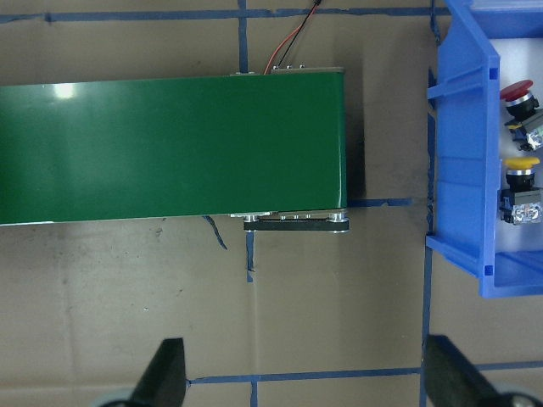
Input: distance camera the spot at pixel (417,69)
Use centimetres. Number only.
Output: 49.6
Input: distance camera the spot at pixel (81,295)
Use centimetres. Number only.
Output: 52.1
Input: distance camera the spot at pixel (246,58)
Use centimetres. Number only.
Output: 48.8
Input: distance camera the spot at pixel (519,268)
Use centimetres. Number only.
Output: 45.3
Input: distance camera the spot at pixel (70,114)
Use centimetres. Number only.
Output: 42.3
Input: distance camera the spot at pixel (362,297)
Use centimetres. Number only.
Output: 53.4
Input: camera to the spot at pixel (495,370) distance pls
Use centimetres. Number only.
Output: 55.5
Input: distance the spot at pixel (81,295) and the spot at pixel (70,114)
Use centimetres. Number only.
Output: 24.1
